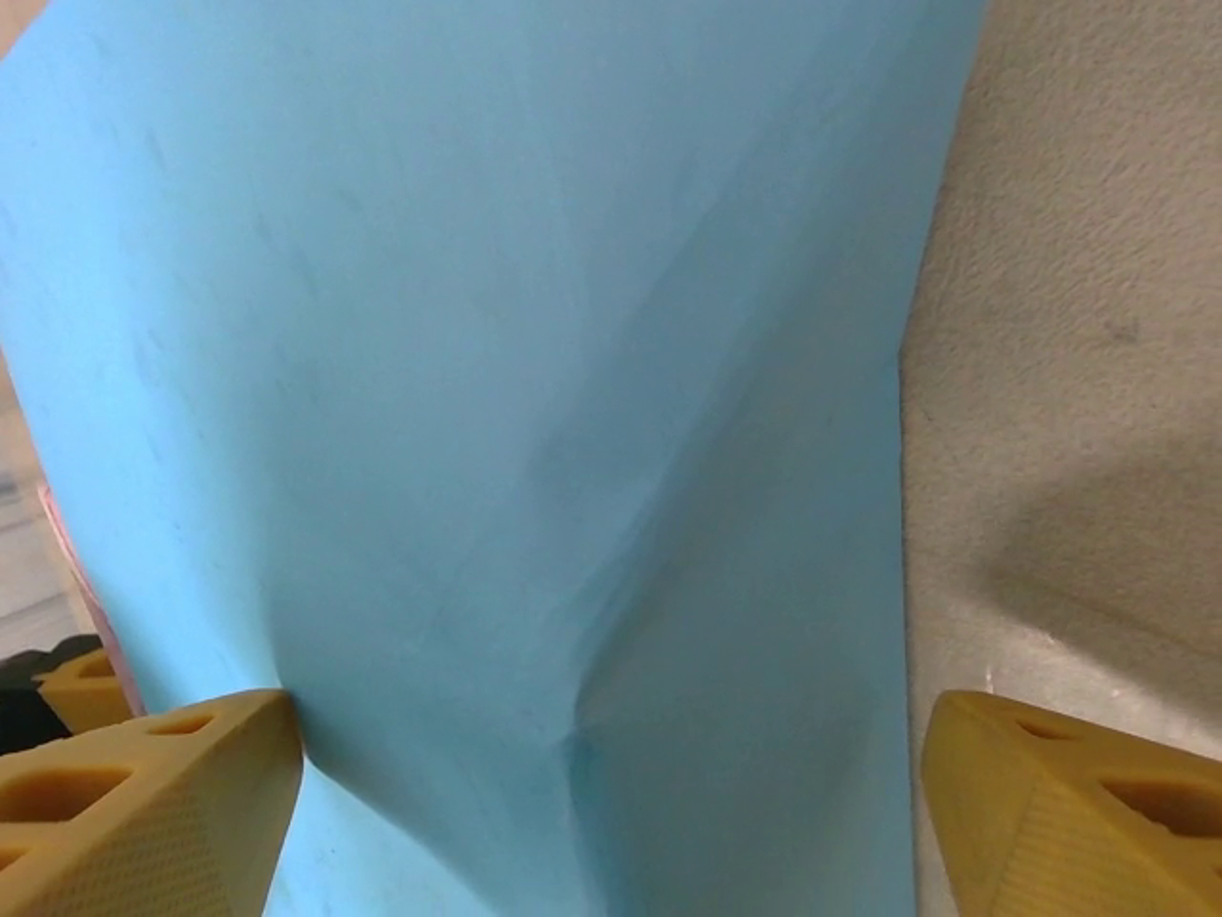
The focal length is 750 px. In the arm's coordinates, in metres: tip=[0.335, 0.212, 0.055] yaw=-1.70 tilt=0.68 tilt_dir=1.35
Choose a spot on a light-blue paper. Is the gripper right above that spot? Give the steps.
Light-blue paper: at (451, 339)
Going straight down, the gripper lands at: (612, 725)
Gap right in the picture ~ -0.010 m
Gap up in the picture ~ 0.050 m
Picture right, in the arm's axes = (cos(yaw), sin(yaw)) = (cos(-1.70), sin(-1.70)) = (-0.129, -0.992)
Picture up, in the arm's axes = (-sin(yaw), cos(yaw)) = (0.992, -0.129)
Move = gap right * picture right + gap up * picture up = -0.010 * (-0.129, -0.992) + 0.050 * (0.992, -0.129) = (0.051, 0.003) m
Goal = tip + move = (0.335, 0.212) + (0.051, 0.003) = (0.386, 0.215) m
Distance to move = sqrt(0.051**2 + 0.003**2) = 0.051 m
Lined up (within 0.02 m)? 0.051 >= 0.02, so no
